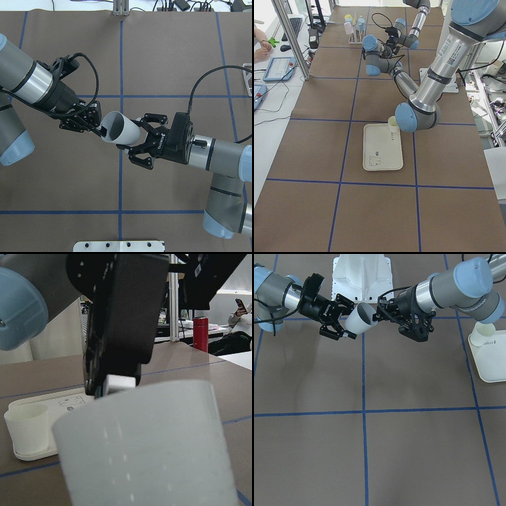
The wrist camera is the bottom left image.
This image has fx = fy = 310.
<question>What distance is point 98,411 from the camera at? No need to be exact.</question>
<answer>The camera is 12 centimeters from point 98,411.</answer>
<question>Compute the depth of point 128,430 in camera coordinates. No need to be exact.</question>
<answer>Looks like 11 centimeters.</answer>
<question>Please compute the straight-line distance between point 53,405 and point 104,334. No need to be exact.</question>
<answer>I get 63 centimeters.</answer>
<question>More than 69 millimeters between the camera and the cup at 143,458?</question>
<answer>Yep</answer>
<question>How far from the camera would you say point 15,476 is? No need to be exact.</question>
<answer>54 centimeters, roughly.</answer>
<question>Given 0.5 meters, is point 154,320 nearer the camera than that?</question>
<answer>Yep</answer>
